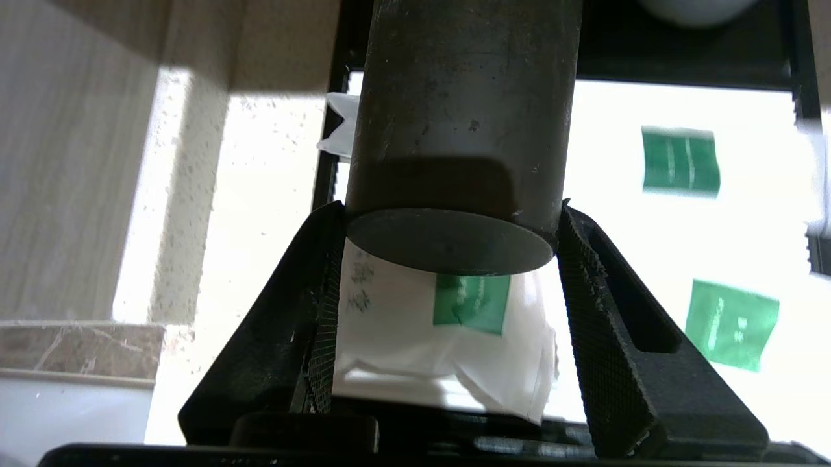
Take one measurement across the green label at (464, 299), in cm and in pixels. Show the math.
Real size ~ 2.8 cm
Opposite edges: (435, 295), (505, 305)
Size in pixels = sqrt((505 - 435)**2 + (305 - 295)**2) = 71 px
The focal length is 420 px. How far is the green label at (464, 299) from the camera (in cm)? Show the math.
Depth = focal length * real size / size in pixels = 420 * 2.8 / 71 = 16.6 cm
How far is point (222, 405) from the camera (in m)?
0.072
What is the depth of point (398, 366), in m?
0.161
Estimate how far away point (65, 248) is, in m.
0.177
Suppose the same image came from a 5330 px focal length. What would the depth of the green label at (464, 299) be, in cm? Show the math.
Depth = focal length * real size / size in pixels = 5330 * 2.8 / 71 = 210.2 cm
